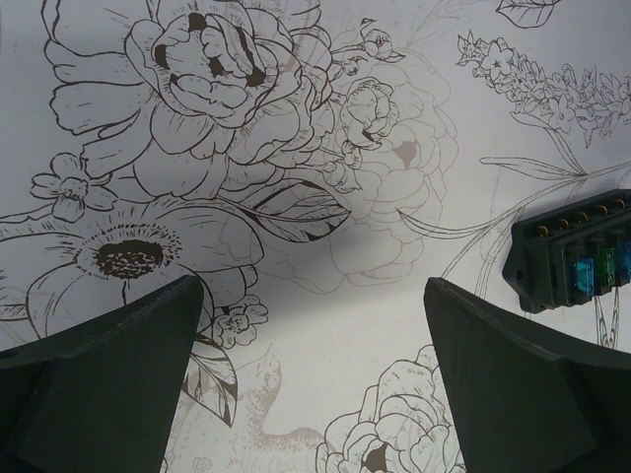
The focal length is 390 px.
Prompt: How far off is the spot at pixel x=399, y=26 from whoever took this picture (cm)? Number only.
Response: 17.6

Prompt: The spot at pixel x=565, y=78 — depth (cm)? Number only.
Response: 21.7

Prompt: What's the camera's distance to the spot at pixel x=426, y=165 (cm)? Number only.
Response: 18.9

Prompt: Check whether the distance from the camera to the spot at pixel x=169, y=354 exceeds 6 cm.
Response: yes

